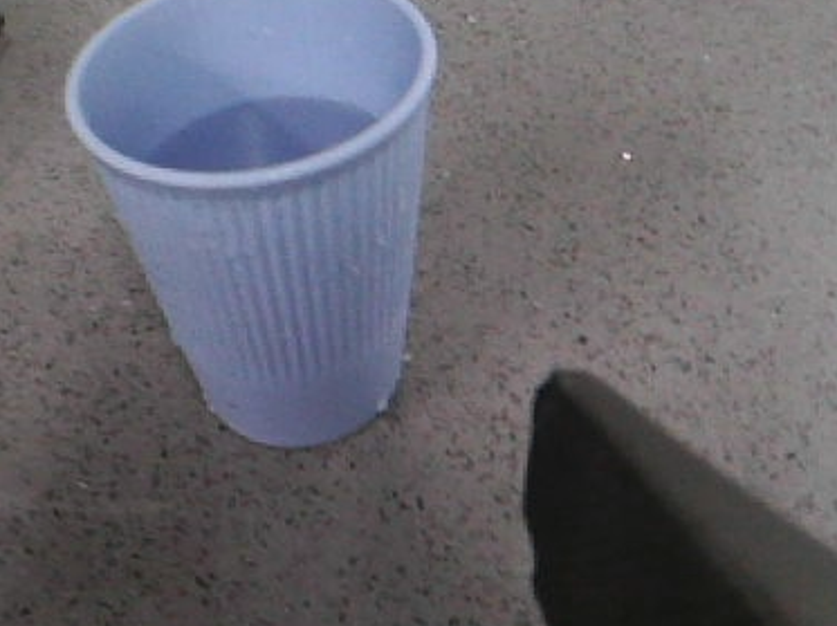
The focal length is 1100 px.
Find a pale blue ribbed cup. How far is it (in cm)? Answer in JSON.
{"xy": [252, 106], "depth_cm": 29.1}
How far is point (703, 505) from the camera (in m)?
0.086
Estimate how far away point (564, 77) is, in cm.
39.7
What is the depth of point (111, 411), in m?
0.311
